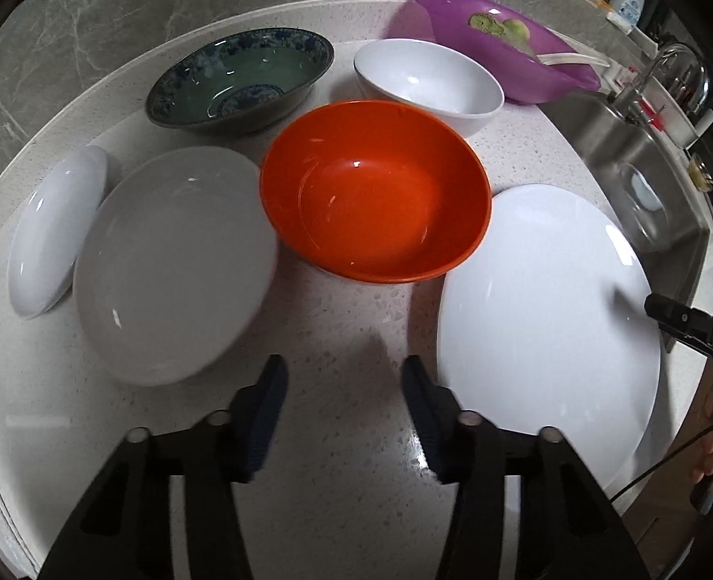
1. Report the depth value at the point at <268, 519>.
Depth: 12.3 centimetres.
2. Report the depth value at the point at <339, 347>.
Depth: 15.4 centimetres.
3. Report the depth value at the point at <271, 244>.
Depth: 14.4 centimetres.
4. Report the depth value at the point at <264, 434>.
Depth: 7.8 centimetres.
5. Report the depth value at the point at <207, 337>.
Depth: 14.5 centimetres.
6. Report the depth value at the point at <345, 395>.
Depth: 14.7 centimetres.
